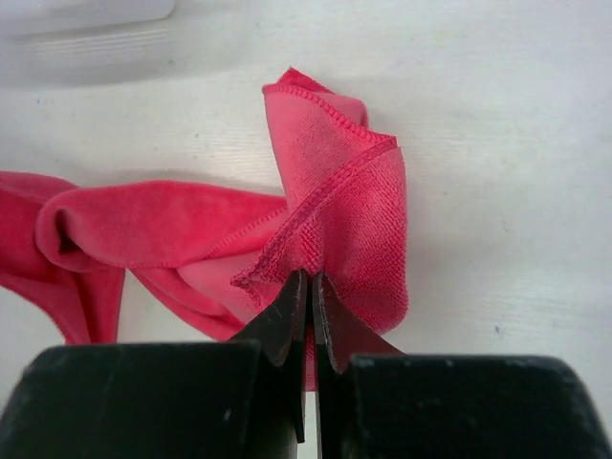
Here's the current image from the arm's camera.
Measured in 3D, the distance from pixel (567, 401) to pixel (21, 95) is 499 mm.
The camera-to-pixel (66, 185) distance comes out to 335 mm.
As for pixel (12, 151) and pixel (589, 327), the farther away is pixel (12, 151).
